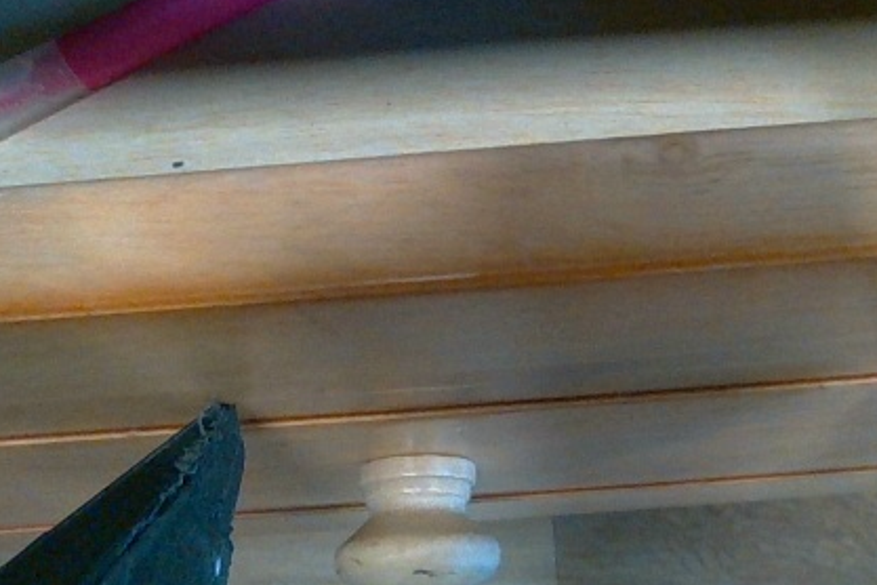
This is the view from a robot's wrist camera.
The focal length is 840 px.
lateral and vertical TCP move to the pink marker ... left: 88 millimeters, up: 13 millimeters
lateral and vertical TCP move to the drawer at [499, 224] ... left: 8 millimeters, up: 33 millimeters
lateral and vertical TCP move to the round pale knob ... left: 19 millimeters, down: 22 millimeters
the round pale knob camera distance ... 115 millimeters
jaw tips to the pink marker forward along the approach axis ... 126 millimeters
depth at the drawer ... 75 millimeters
